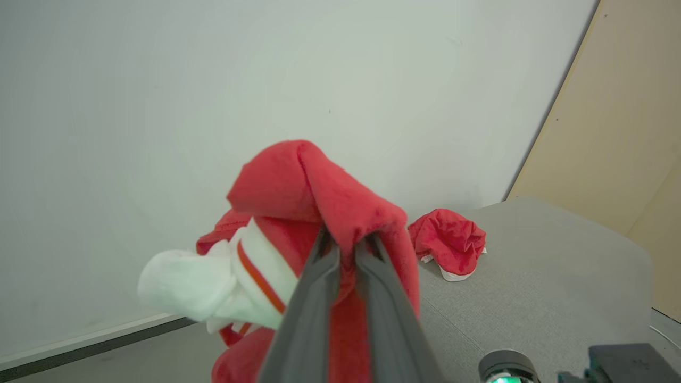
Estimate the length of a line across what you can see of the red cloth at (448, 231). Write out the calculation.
Physical span ≈ 11.2 cm
Endpoints: (435, 260), (458, 213)
Span in pixels = √((458 − 435)² + (260 − 213)²) = 52 px
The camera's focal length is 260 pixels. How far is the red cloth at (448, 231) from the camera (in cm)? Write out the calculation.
Distance from the camera = focal length × physical span / span in pixels = 260 × 11.2 / 52 = 56.0 cm
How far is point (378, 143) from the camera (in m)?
0.799
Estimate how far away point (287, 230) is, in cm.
10.6
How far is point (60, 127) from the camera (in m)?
0.383
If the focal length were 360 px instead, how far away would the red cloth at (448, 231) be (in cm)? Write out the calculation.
Distance from the camera = focal length × physical span / span in pixels = 360 × 11.2 / 52 = 77.5 cm
